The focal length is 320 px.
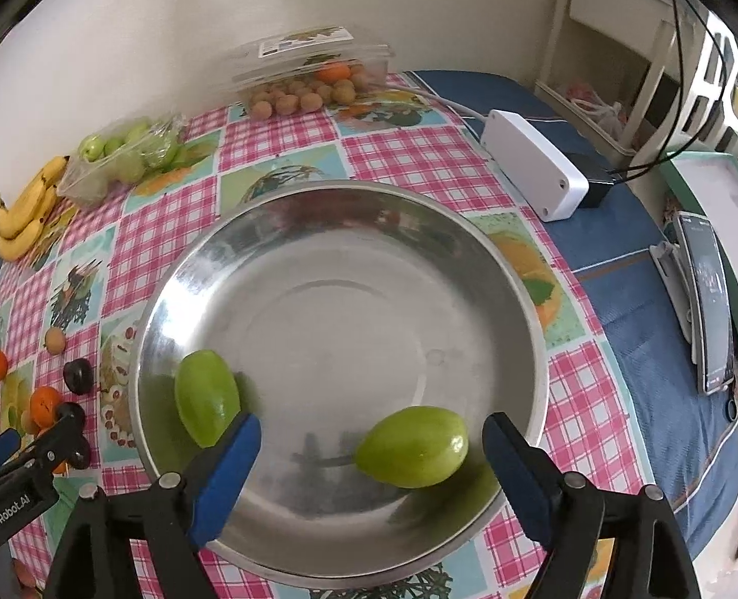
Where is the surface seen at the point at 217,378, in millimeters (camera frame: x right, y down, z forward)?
(-77, 39, 143)

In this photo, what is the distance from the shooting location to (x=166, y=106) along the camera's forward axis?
31.3 centimetres

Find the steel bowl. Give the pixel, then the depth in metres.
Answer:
(473, 267), 0.178 metres

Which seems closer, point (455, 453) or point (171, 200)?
point (455, 453)

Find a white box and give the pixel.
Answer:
(535, 162)

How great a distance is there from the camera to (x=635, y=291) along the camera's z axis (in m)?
0.193

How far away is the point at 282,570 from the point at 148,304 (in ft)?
0.544

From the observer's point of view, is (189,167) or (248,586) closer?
(248,586)

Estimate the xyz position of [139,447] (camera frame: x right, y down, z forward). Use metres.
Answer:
(-0.123, 0.075, 0.119)

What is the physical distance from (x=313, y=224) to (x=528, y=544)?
0.240m

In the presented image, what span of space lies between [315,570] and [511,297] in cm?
16.8

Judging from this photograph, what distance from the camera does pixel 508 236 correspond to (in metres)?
0.216

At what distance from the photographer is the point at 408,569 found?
94 millimetres

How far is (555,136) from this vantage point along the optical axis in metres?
0.299

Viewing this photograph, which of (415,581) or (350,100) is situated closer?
(415,581)

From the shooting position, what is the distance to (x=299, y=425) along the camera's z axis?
158 millimetres

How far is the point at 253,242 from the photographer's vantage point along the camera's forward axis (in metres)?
0.200

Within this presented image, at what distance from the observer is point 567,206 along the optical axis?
20.6 cm

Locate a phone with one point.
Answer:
[709,307]

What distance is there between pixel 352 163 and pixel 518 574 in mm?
321
